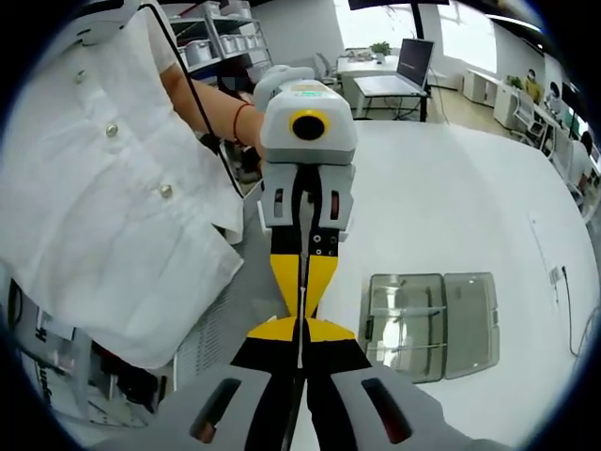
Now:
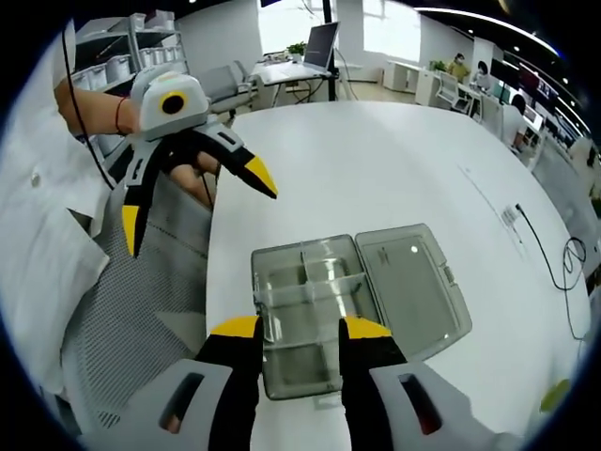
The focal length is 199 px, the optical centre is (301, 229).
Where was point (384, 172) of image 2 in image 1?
[469, 214]
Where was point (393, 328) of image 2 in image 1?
[450, 349]
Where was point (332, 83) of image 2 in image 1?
[424, 100]
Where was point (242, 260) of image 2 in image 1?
[352, 275]
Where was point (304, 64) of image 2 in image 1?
[397, 75]
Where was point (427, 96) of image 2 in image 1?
[505, 113]
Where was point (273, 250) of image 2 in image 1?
[386, 276]
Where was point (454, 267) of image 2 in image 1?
[501, 311]
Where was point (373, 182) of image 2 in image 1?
[460, 224]
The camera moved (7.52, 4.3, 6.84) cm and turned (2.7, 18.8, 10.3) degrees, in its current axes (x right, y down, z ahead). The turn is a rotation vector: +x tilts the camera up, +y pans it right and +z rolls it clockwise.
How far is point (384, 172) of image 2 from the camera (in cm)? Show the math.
In image 1: (469, 214)
Lens distortion: too large to triangulate
Depth by eye ≈ 36.3 cm
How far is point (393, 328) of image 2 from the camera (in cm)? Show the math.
In image 1: (450, 349)
Lens distortion: too large to triangulate
Depth by eye ≈ 17.2 cm
